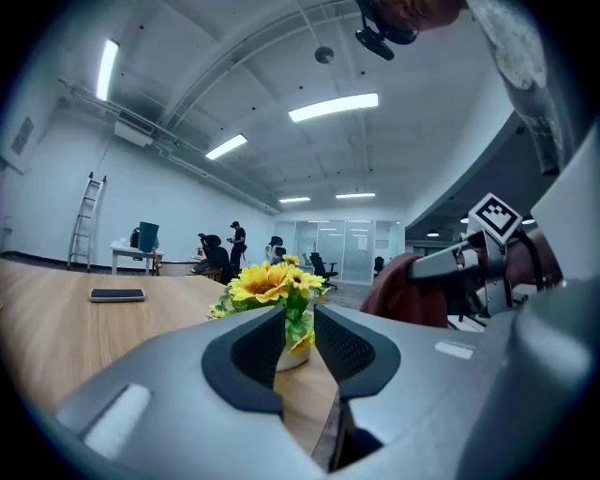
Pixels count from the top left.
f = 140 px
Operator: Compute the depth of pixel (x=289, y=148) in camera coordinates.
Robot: 330 centimetres.
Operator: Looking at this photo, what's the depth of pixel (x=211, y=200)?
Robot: 364 centimetres.
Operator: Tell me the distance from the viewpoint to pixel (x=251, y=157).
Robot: 372 centimetres.
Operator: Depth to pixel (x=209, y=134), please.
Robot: 266 centimetres.
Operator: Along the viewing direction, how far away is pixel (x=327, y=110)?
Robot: 142 centimetres.
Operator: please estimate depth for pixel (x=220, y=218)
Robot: 397 centimetres.
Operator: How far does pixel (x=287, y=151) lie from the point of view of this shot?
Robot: 341 centimetres.
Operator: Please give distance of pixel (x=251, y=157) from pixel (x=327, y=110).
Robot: 297 centimetres.
